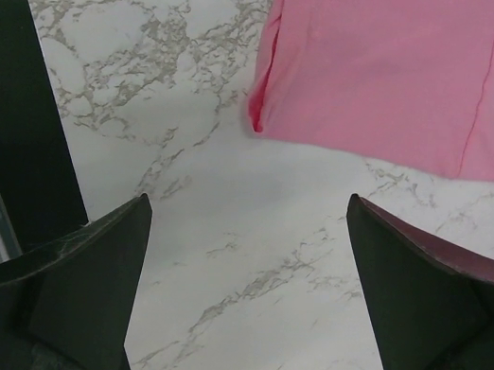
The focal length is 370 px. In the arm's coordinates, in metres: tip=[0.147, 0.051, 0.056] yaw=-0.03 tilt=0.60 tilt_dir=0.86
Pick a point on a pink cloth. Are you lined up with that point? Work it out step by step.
Pink cloth: pixel (408, 47)
Where the gripper would land if lowered vertically: (208, 163)
Gap right in the image: about 0.121 m
Gap up in the image: about 0.053 m
Image right, in the arm's axes = (cos(yaw), sin(yaw)) = (cos(-0.03), sin(-0.03)) = (1.000, -0.030)
Image up, in the arm's axes = (-sin(yaw), cos(yaw)) = (0.030, 1.000)
Move = gap right * image right + gap up * image up = 0.121 * (1.000, -0.030) + 0.053 * (0.030, 1.000) = (0.123, 0.049) m
Target = tip + move = (0.147, 0.051) + (0.123, 0.049) = (0.270, 0.100) m
Length of the move = sqrt(0.123^2 + 0.049^2) = 0.132 m
Lined up (within 0.02 m)? 0.132 >= 0.02, so no
